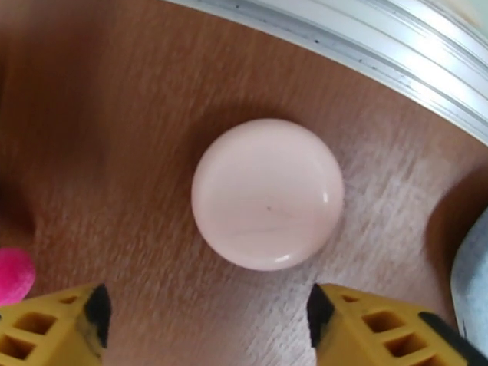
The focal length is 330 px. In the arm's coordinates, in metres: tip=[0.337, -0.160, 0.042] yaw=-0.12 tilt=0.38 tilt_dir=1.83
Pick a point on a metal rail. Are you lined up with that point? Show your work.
Metal rail: pixel (305, 6)
Where the gripper would land: (232, 257)
Offset right in the picture ≈ 0.028 m
Offset up in the picture ≈ 0.098 m
Picture right, in the arm's axes = (cos(yaw), sin(yaw)) = (cos(-0.12), sin(-0.12)) = (0.993, -0.120)
Picture up, in the arm's axes = (-sin(yaw), cos(yaw)) = (0.120, 0.993)
Move = offset right × picture right + offset up × picture up = 0.028 × (0.993, -0.120) + 0.098 × (0.120, 0.993) = (0.040, 0.094) m
New position = tip + move = (0.337, -0.160) + (0.040, 0.094) = (0.377, -0.066) m
Distance to move = √(0.040² + 0.094²) = 0.102 m
Lined up (within 0.02 m)? 0.102 ≥ 0.02, so no
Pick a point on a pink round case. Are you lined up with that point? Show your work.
Pink round case: pixel (268, 194)
Where the gripper would land: (232, 257)
Offset right in the picture ≈ 0.012 m
Offset up in the picture ≈ 0.033 m
Picture right, in the arm's axes = (cos(yaw), sin(yaw)) = (cos(-0.12), sin(-0.12)) = (0.993, -0.120)
Picture up, in the arm's axes = (-sin(yaw), cos(yaw)) = (0.120, 0.993)
Move = offset right × picture right + offset up × picture up = 0.012 × (0.993, -0.120) + 0.033 × (0.120, 0.993) = (0.016, 0.031) m
New position = tip + move = (0.337, -0.160) + (0.016, 0.031) = (0.353, -0.129) m
Distance to move = √(0.016² + 0.031²) = 0.035 m
Lined up (within 0.02 m)? 0.035 ≥ 0.02, so no
